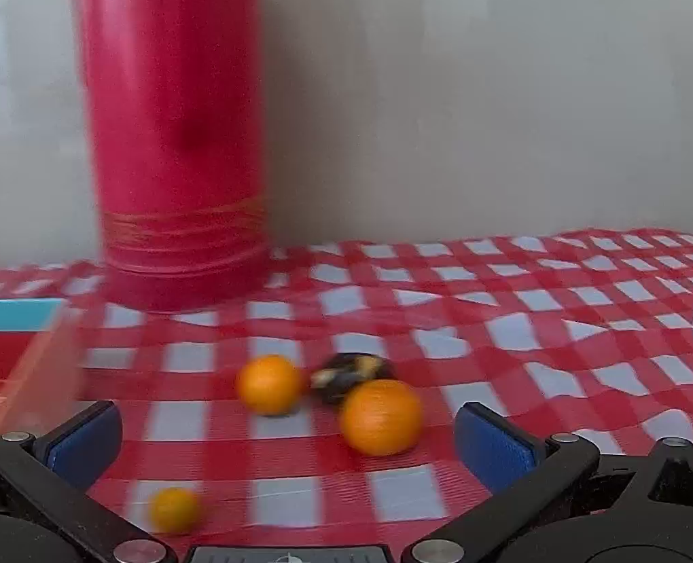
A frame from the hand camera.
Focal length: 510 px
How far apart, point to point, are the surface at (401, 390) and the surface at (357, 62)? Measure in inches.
about 14.2 in
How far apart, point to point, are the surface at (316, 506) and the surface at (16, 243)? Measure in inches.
about 18.4 in
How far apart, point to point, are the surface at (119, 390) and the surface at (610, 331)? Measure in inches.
about 13.4 in
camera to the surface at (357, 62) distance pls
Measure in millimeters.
about 477 mm
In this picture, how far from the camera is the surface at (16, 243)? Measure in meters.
about 0.479 m
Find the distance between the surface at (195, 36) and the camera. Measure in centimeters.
about 29.9 cm
